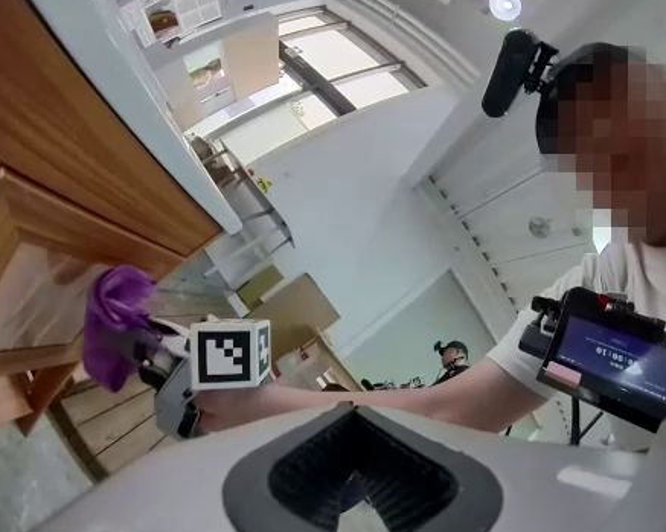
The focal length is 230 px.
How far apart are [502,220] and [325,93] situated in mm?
3276

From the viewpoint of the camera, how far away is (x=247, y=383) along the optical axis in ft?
0.687

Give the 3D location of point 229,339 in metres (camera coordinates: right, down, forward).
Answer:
(-0.103, 0.070, 0.210)

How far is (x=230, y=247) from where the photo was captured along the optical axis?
2366 millimetres

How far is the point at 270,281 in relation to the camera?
247.3cm

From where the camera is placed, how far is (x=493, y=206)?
7.219ft

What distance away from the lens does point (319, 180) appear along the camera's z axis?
2782 millimetres

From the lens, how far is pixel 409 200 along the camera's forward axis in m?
2.903

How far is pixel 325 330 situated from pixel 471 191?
91.27 inches

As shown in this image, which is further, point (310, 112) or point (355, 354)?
point (310, 112)

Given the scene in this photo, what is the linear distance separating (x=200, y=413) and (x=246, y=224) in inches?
91.78

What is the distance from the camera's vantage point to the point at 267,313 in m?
2.401

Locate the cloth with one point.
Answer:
[112,323]

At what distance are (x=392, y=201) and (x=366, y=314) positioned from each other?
4.828ft

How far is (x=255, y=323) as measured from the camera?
225mm

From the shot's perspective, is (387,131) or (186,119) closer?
(186,119)

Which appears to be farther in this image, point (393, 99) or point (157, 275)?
point (393, 99)

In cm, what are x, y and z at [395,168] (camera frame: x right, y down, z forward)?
(82.3, -133.5, 295.1)
